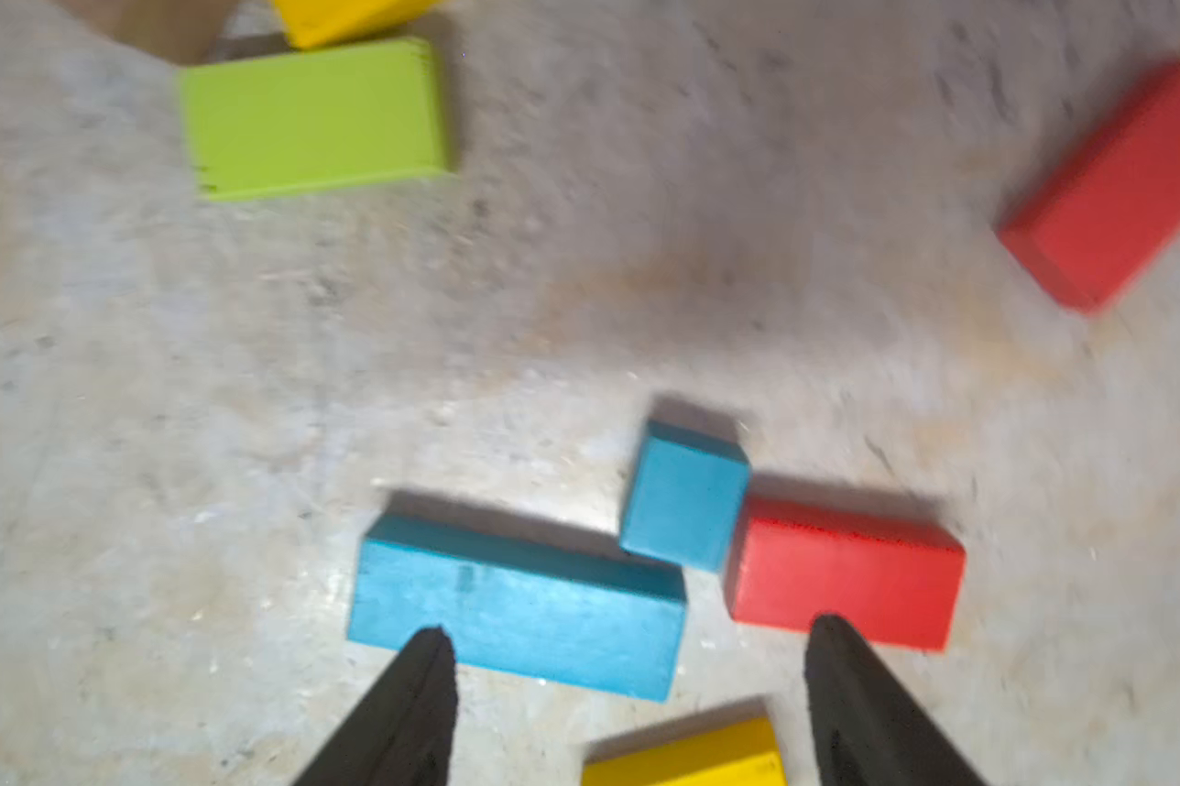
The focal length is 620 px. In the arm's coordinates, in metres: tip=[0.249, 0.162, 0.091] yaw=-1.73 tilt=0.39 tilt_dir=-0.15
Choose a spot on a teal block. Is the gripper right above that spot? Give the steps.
Teal block: pixel (689, 484)
Spot straight below the gripper: (631, 511)
Gap right in the picture ~ 0.015 m
Gap up in the picture ~ 0.006 m
Picture right, in the arm's axes = (cos(yaw), sin(yaw)) = (cos(-1.73), sin(-1.73)) = (-0.159, -0.987)
Picture up, in the arm's axes = (-sin(yaw), cos(yaw)) = (0.987, -0.159)
Move = gap right * picture right + gap up * picture up = 0.015 * (-0.159, -0.987) + 0.006 * (0.987, -0.159) = (0.004, -0.016) m
Goal = tip + move = (0.249, 0.162) + (0.004, -0.016) = (0.253, 0.146) m
Length of the move = sqrt(0.004**2 + (-0.016)**2) = 0.016 m
Lined up (within 0.02 m)? 0.016 < 0.02, so yes
